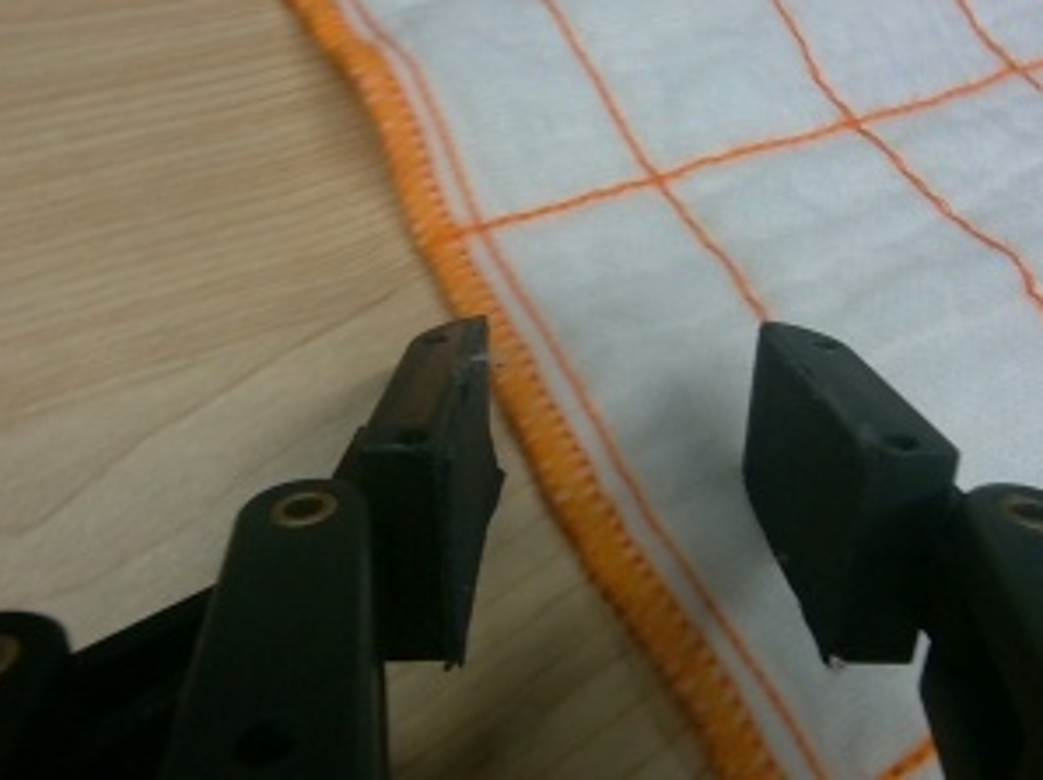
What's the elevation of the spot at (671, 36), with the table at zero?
roughly 0 cm

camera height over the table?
roughly 10 cm

